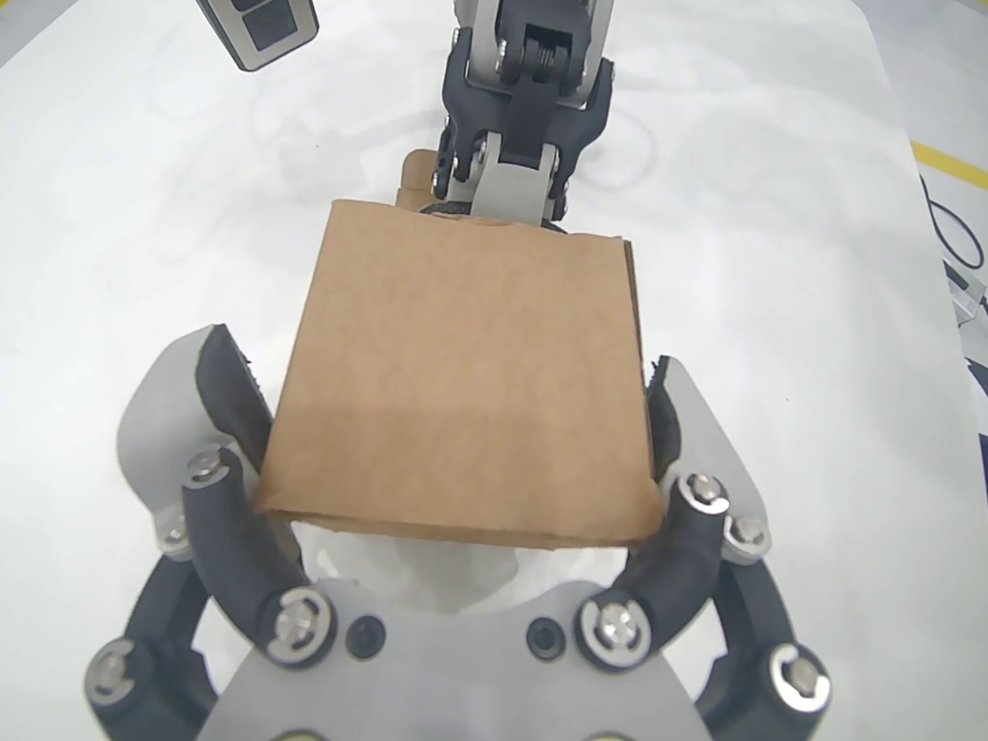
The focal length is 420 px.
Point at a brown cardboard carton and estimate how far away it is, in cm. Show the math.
Location: (464, 384)
Opposite edges: (291, 356), (645, 408)
Size in pixels = sqrt((645 - 291)^2 + (408 - 356)^2) = 358 px
True size: about 8.5 cm
Distance = focal length * true size / size in pixels = 420 * 8.5 / 358 = 10.0 cm
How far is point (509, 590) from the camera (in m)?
0.153
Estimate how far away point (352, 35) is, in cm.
26.4
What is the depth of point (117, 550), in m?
0.143
